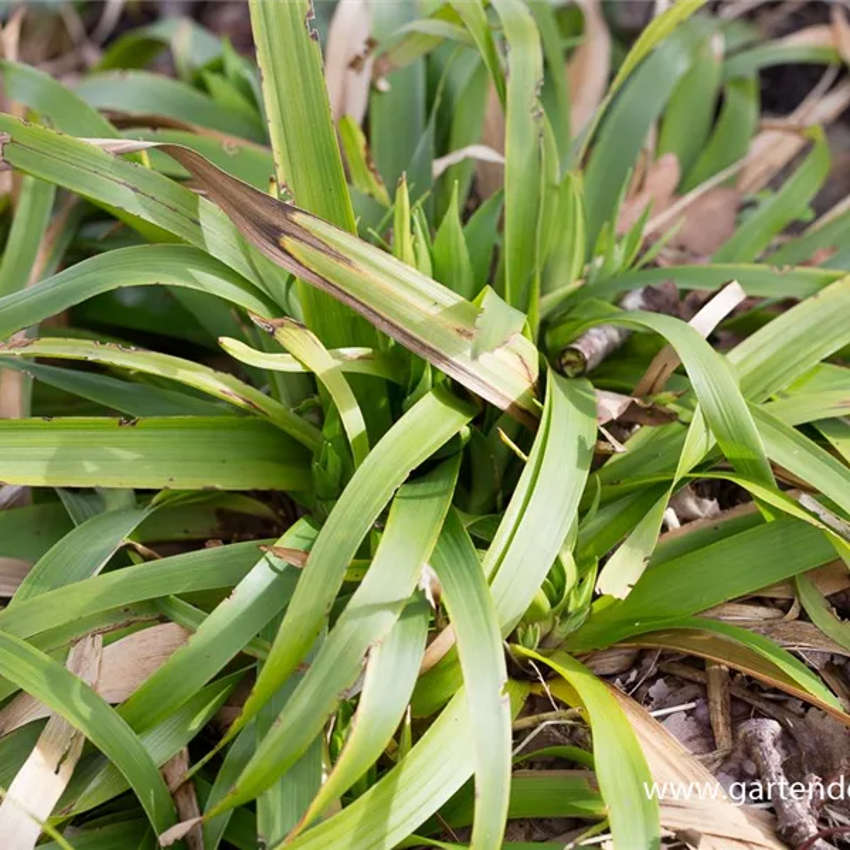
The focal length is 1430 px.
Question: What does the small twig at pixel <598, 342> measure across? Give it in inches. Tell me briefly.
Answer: Just about 0.5 in.

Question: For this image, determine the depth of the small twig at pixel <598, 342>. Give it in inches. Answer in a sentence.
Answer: The depth is 23.3 in.

